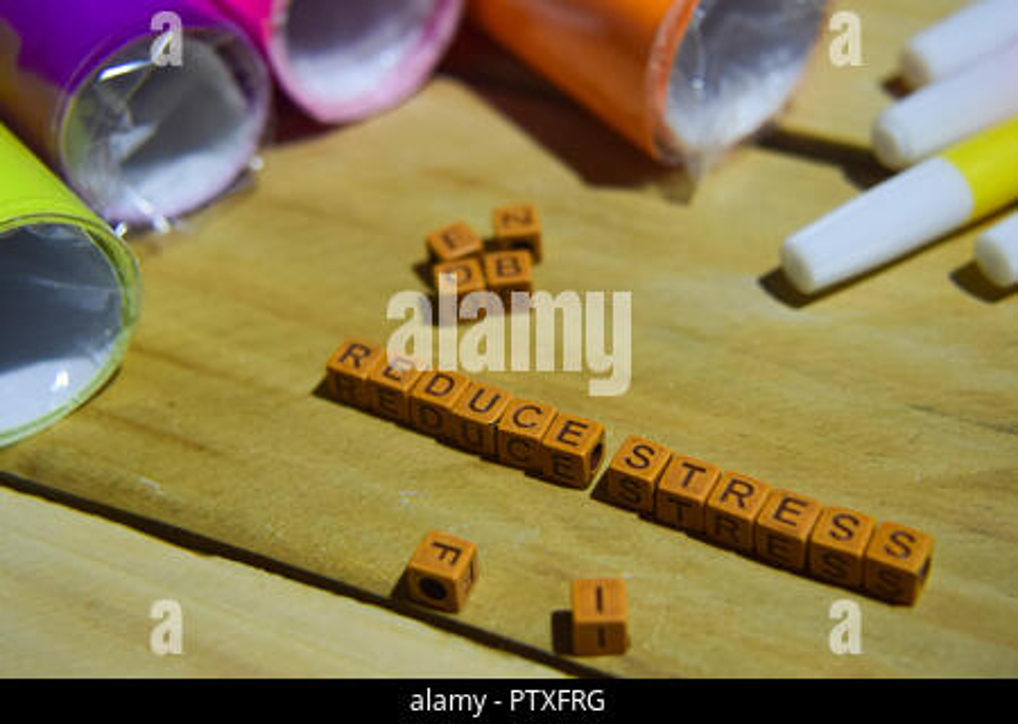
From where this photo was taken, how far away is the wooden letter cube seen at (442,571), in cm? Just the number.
28.6

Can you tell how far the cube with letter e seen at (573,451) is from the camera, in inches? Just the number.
11.9

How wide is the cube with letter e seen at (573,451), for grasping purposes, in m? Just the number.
0.011

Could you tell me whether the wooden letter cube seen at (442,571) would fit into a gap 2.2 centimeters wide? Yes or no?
yes

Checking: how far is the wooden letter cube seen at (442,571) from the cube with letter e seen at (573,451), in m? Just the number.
0.034

